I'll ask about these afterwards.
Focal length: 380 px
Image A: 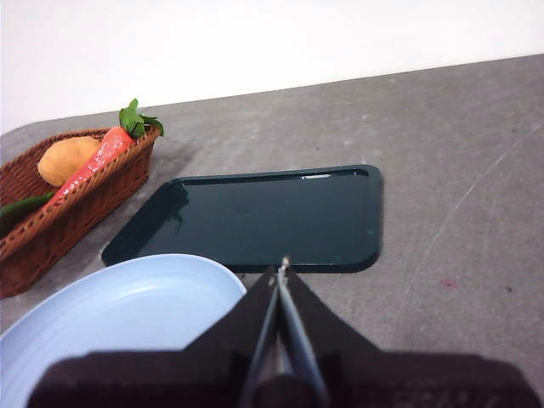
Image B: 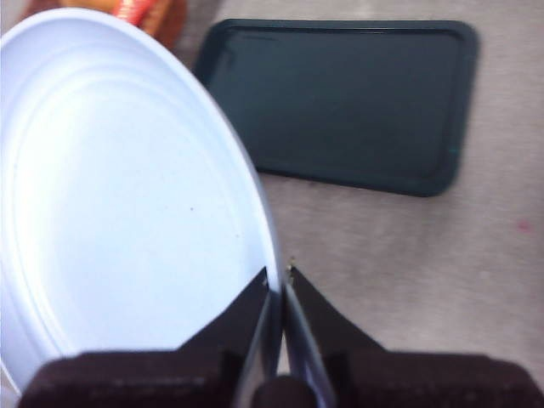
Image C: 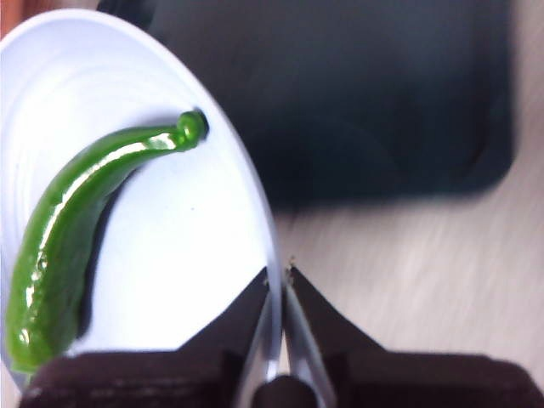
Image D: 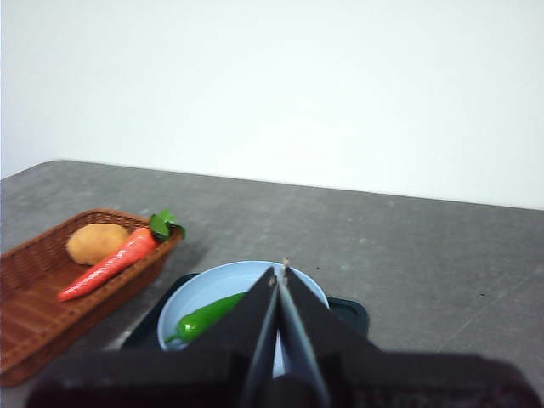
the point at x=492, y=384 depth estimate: 0.053 meters
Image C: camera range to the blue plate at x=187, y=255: 0.157 meters
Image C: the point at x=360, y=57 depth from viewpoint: 0.201 meters
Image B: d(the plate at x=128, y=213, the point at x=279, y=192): 0.185 meters
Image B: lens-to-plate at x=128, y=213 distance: 0.169 meters
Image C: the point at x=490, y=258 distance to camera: 0.178 meters
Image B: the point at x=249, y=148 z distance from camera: 0.362 meters
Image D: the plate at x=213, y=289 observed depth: 0.506 meters
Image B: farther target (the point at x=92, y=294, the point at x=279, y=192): the point at x=279, y=192
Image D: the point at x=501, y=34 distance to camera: 0.591 meters
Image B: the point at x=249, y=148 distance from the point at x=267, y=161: 0.025 meters
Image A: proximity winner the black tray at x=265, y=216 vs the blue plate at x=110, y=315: the blue plate
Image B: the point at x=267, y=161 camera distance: 0.350 meters
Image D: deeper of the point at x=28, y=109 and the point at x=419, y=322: the point at x=28, y=109
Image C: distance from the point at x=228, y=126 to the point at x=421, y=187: 0.113 meters
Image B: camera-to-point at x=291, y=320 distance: 0.107 meters
